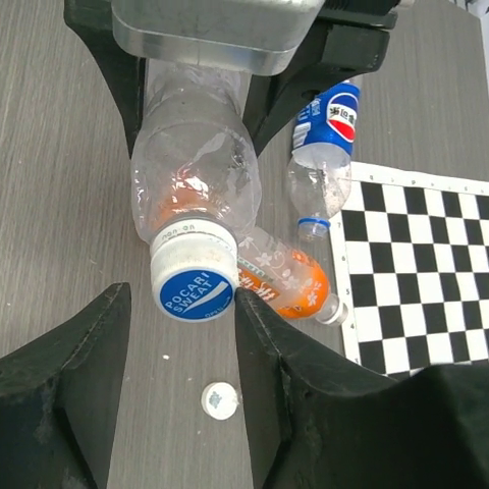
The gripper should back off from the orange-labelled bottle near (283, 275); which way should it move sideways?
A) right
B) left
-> B)
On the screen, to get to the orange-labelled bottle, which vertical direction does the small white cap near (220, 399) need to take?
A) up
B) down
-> A)
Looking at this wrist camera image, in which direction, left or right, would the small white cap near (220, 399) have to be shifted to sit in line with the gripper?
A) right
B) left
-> B)
